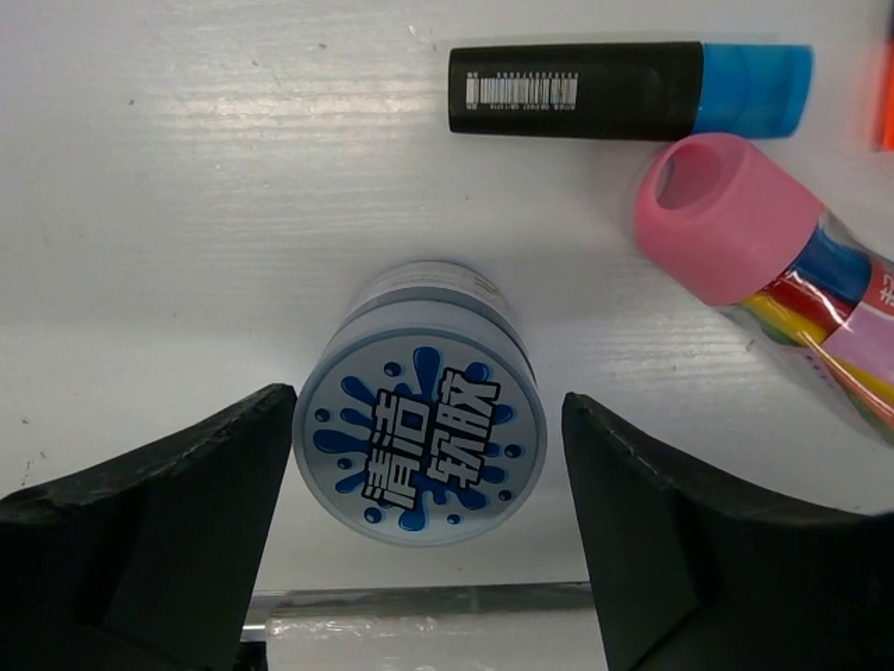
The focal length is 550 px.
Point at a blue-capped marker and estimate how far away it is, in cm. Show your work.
Pixel: (650, 90)
Edges: (449, 90), (808, 90)
Span in the image = 808 − 449 = 359 px
Actual span ≈ 10.4 cm
Depth = focal length × actual span ÷ span in the image = 550 × 10.4 ÷ 359 = 15.9 cm
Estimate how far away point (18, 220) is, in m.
0.186
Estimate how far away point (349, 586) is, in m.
0.240
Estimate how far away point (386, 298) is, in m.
0.150
